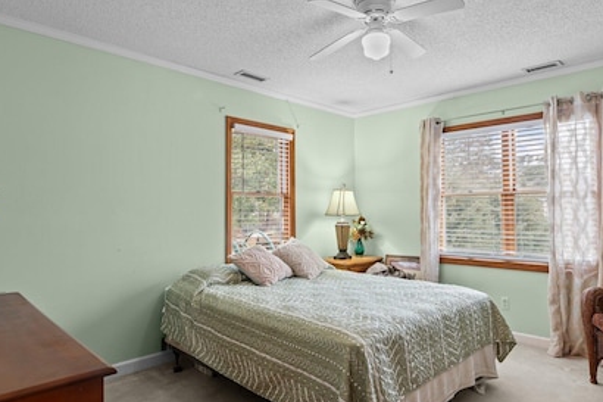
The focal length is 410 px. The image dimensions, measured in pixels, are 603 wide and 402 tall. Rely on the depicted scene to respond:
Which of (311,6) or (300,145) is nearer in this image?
(311,6)

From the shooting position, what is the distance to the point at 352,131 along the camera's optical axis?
549cm

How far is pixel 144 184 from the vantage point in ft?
11.9

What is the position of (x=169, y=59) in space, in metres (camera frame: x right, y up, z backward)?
(-1.12, 1.21, -3.77)

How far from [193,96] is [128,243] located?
57.5 inches

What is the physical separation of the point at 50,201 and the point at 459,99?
395 centimetres

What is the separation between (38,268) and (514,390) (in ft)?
11.6

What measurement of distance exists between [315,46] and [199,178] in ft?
5.23

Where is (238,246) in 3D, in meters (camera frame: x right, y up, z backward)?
(-0.62, -0.47, -4.21)

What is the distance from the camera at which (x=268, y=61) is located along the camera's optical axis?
3724 millimetres

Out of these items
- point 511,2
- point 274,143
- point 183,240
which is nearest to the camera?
point 511,2

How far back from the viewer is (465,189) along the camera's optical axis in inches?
174

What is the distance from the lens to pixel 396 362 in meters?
2.11

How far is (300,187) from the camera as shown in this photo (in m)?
4.81

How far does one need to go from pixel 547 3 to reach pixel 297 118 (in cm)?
277

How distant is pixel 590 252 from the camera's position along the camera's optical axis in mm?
3414

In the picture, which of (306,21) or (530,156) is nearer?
(306,21)

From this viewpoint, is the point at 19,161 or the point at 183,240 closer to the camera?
the point at 19,161

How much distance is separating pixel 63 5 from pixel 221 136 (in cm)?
161

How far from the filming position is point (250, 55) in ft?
11.8

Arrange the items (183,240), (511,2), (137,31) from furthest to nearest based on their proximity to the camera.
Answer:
(183,240), (137,31), (511,2)

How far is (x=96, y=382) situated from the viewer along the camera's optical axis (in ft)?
3.30

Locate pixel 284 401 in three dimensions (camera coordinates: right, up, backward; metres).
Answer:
(-0.09, -1.13, -2.25)
